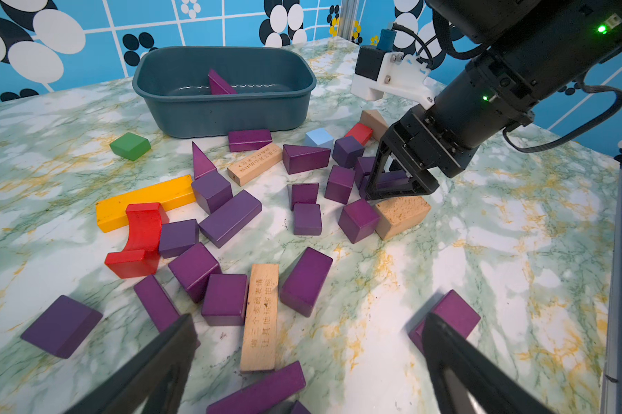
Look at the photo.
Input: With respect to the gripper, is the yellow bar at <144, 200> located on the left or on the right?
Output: Left.
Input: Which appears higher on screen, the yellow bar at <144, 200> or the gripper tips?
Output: The yellow bar at <144, 200>.
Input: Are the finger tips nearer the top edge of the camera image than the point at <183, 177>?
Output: No.
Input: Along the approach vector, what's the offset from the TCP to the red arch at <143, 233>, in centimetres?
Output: Approximately 11.9 cm.
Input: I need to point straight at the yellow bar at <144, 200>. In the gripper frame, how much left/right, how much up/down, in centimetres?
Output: Left by 16.7 cm / down by 2.7 cm.
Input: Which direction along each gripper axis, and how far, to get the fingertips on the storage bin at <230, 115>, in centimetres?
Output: Left by 10.2 cm / up by 3.5 cm / forward by 26.9 cm.
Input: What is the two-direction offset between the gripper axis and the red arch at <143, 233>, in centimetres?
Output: Left by 15.3 cm / down by 4.3 cm.
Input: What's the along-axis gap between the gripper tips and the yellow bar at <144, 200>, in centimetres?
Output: Approximately 15.2 cm.
